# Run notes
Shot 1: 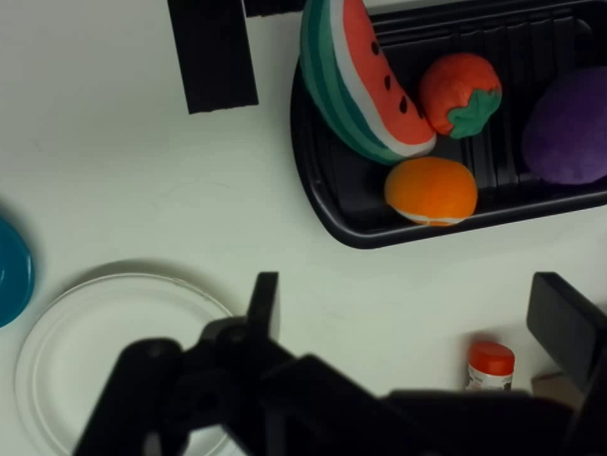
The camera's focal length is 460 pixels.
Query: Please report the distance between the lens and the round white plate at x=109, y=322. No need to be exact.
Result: 35 centimeters
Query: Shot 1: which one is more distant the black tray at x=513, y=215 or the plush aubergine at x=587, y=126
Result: The black tray
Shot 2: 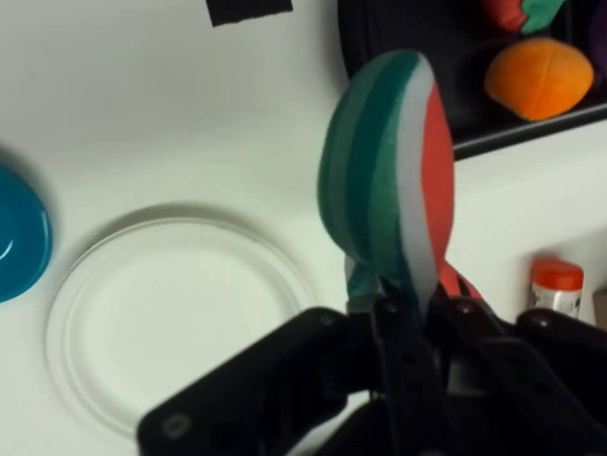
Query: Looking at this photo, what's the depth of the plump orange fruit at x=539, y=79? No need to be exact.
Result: 27 centimeters
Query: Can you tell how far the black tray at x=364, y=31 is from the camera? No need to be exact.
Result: 27 centimeters
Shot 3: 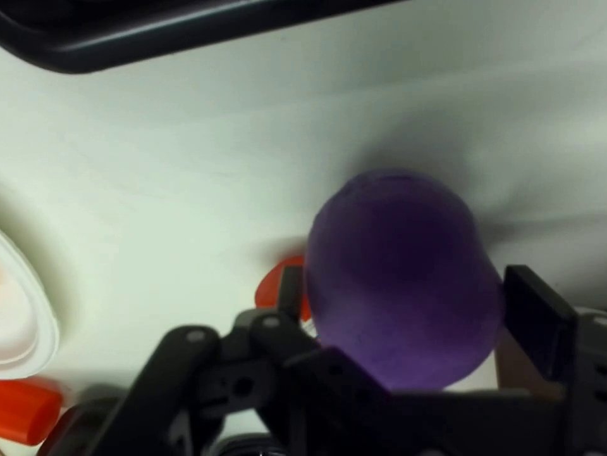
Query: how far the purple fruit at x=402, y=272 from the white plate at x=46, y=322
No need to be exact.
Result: 23 centimeters
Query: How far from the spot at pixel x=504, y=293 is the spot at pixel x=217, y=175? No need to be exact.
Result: 12 centimeters
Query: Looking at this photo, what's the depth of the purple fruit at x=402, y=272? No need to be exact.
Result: 14 centimeters
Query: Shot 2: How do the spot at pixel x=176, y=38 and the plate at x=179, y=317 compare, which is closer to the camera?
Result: The spot at pixel x=176, y=38
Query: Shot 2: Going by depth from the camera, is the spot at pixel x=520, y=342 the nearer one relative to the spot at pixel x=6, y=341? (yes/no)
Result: Yes
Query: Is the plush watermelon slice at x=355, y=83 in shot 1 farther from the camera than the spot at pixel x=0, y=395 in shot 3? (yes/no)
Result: No
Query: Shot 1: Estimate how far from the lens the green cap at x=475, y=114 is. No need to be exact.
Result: 30 centimeters
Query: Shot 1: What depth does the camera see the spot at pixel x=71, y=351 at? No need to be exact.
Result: 35 centimeters
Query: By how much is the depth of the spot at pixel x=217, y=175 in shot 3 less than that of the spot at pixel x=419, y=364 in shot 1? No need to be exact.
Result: 18 centimeters
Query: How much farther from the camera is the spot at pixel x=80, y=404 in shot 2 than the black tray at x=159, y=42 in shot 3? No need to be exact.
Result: 18 centimeters
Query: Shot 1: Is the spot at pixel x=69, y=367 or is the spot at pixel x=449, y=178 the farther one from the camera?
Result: The spot at pixel x=69, y=367
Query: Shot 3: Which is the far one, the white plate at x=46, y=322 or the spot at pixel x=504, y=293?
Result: The white plate at x=46, y=322
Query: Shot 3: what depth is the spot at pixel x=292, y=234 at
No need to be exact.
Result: 21 centimeters
